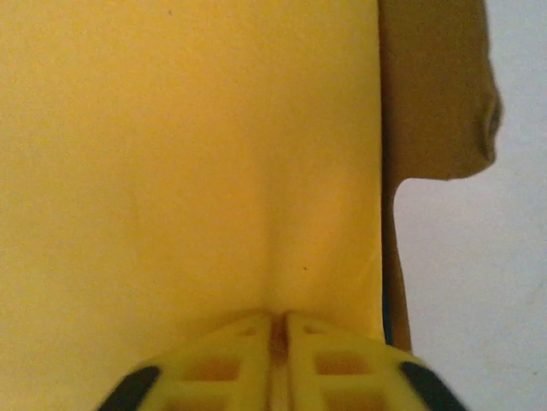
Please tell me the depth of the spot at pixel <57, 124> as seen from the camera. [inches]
Roughly 3.8 inches.
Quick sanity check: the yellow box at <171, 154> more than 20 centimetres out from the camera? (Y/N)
N
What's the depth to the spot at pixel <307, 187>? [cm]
10.0 centimetres from the camera.
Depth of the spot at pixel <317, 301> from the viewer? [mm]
The spot at pixel <317, 301> sits about 100 millimetres away.
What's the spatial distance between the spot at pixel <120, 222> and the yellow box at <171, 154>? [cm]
Straight line: 2.6 centimetres.
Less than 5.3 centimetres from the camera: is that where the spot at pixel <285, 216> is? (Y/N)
N
